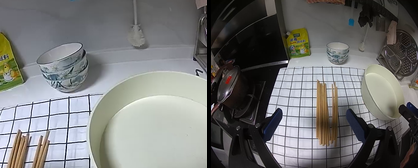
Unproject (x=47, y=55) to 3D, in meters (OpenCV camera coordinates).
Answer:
(-0.144, -0.079, 0.474)

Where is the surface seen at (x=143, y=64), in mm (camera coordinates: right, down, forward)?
(118, -60, 541)

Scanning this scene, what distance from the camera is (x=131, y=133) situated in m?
0.32

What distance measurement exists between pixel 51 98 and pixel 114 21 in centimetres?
26.6

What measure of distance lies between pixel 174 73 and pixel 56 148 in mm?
279

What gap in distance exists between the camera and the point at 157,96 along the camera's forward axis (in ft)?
1.28

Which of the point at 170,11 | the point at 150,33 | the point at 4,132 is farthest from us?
the point at 150,33

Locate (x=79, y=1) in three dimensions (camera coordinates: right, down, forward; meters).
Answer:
(-0.057, -0.221, 0.453)

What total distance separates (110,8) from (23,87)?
1.101 feet

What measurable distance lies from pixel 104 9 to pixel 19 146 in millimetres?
394

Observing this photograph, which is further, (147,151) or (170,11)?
(170,11)

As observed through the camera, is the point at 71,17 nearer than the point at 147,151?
No

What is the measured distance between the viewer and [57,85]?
1.427 feet

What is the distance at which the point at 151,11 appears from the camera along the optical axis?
475 millimetres

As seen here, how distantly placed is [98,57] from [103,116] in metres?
0.26

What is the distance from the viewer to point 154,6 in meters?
0.47

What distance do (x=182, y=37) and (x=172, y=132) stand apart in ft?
1.09

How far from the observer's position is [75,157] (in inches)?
12.56

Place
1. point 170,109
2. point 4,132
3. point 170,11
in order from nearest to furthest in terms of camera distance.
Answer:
point 170,109
point 4,132
point 170,11

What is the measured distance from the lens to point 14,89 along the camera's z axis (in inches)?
20.74

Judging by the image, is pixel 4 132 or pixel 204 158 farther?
pixel 4 132

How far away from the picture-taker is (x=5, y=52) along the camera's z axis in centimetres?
49.8

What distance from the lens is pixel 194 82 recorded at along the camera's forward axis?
352mm
